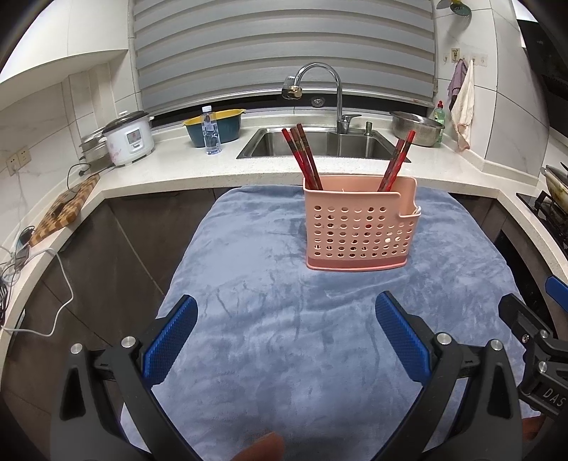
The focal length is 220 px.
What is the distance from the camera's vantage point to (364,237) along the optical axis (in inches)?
12.41

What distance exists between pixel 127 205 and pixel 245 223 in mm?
557

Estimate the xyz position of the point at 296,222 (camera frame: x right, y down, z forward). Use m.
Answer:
(0.027, -0.017, 0.469)

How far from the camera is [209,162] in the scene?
0.667 m

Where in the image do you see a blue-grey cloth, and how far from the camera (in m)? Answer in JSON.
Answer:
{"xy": [320, 337], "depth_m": 0.266}

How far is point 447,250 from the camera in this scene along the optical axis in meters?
0.352

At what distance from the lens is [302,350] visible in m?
0.252

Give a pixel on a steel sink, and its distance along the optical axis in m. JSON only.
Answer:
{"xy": [320, 143], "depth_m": 0.964}

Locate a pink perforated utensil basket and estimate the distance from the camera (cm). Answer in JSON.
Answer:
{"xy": [359, 223], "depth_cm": 30.1}

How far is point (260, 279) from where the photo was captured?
35.3cm

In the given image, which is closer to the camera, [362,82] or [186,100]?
[362,82]

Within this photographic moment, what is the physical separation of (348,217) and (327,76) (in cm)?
94.1

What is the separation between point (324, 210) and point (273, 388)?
0.245 m

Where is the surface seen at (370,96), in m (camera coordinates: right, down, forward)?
(0.435, -0.677, 0.893)

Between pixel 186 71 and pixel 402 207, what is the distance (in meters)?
1.194

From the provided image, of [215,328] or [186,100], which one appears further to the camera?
[186,100]

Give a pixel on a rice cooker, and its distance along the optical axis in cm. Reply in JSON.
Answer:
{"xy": [130, 136], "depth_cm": 72.2}

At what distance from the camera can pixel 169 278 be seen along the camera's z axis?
3.120 ft

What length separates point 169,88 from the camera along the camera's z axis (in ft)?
2.962

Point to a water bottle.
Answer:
(211, 131)

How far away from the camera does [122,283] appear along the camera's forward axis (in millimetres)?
756

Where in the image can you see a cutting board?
(64,209)

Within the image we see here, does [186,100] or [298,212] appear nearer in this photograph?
[298,212]
